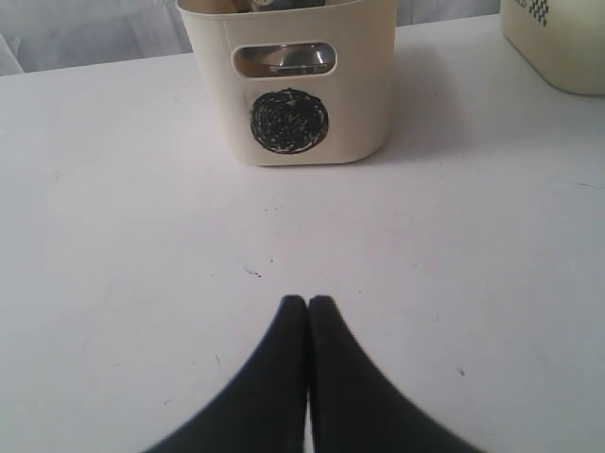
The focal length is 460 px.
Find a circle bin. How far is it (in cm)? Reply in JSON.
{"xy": [299, 79], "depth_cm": 36.2}
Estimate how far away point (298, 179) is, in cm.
41.7
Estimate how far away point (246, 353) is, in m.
0.280
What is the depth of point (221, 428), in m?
0.064
